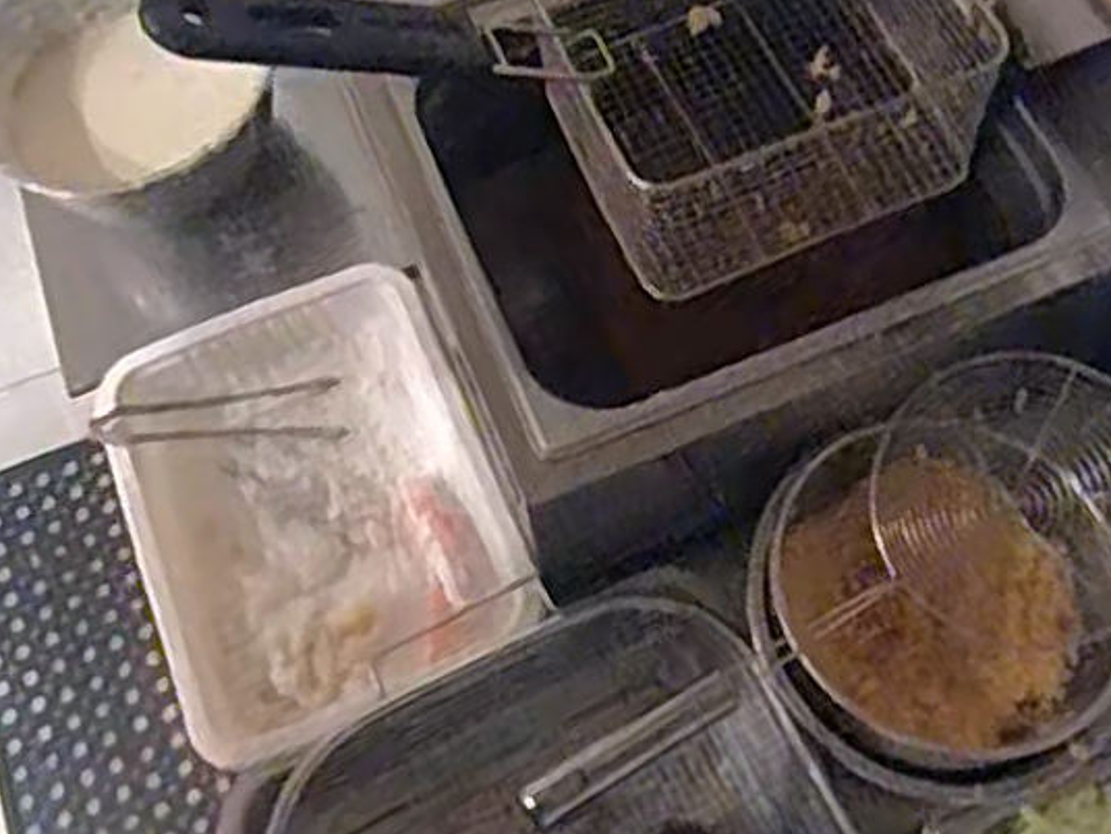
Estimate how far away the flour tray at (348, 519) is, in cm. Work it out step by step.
Opposite edges: (222, 316), (377, 706)
Physical size ~ 24.8 cm
Size in pixels = sqrt((377 - 222)**2 + (706 - 316)**2) = 420 px
Focal length ~ 1280 px
Distance = focal length * physical size / size in pixels = 1280 * 24.8 / 420 = 75.6 cm
